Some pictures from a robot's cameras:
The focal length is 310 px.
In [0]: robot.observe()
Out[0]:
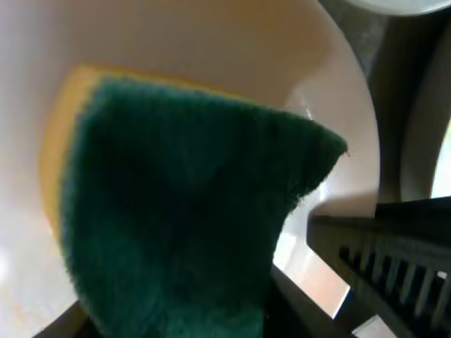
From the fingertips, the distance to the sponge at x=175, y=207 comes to 4.3 centimeters.
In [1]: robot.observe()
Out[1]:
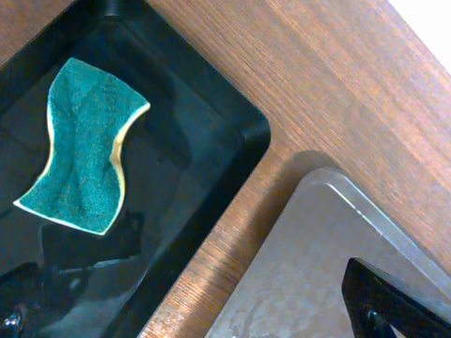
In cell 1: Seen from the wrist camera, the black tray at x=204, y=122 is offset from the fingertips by 0.9 centimeters right.
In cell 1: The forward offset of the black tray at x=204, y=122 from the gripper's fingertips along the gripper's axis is 20.7 centimeters.
